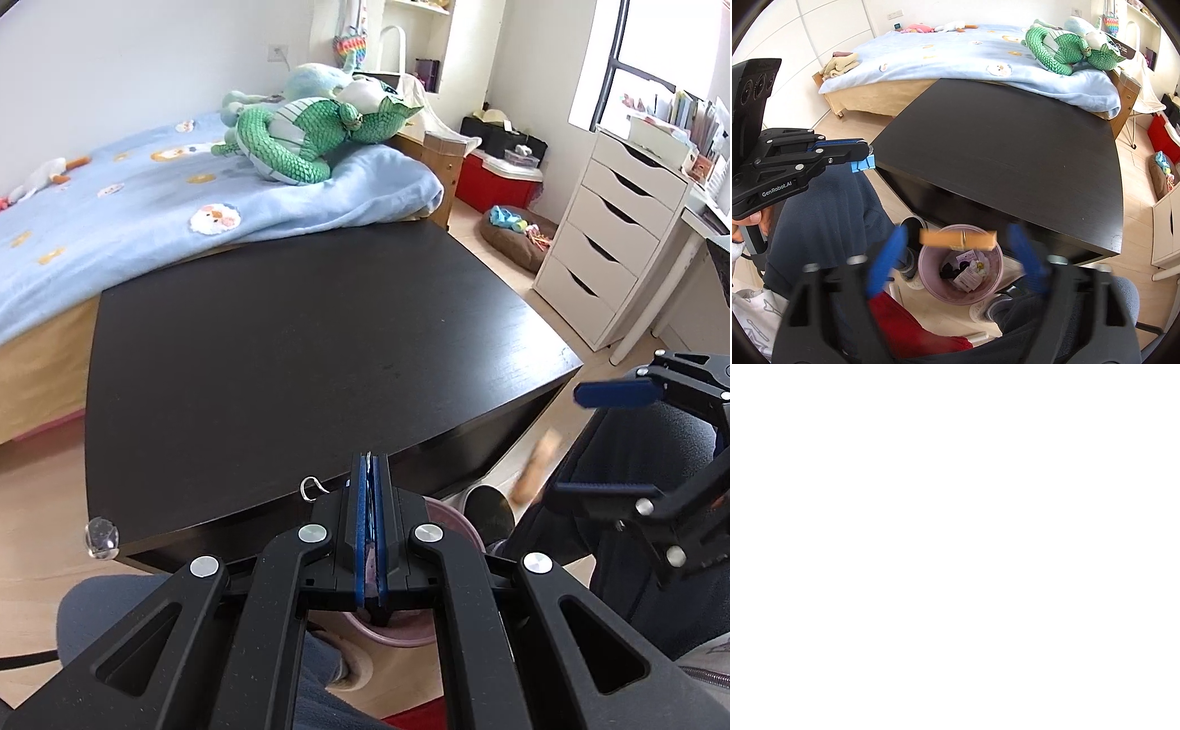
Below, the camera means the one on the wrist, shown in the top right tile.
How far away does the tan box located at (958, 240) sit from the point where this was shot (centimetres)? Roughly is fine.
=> 11
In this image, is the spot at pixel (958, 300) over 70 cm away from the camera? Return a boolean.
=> false
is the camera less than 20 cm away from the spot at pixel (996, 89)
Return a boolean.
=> false
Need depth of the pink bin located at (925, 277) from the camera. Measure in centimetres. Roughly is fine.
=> 38
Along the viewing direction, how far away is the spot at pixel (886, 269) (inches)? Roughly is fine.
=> 3
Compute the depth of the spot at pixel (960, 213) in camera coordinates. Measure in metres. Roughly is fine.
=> 0.44
